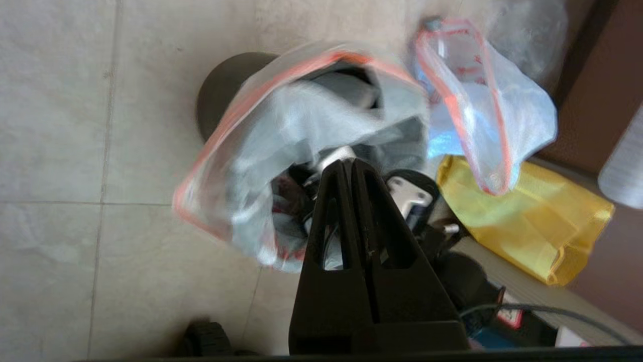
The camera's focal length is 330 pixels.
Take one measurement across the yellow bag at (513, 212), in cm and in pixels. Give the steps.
Physical span ≈ 23.8 cm
Endpoints: (493, 251), (538, 166)
Span in the image = √((538 − 493)² + (251 − 166)²) = 96 px
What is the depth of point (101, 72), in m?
0.44
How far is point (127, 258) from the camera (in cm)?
55.8
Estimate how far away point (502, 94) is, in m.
0.57
